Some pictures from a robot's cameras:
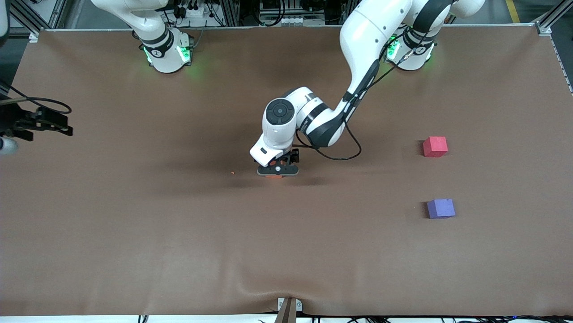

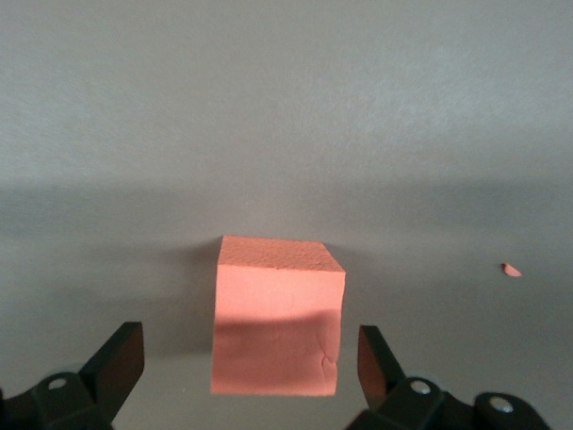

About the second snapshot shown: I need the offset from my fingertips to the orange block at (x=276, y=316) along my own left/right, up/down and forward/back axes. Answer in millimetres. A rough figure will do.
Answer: 11 millimeters to the right, 15 millimeters up and 3 millimeters back
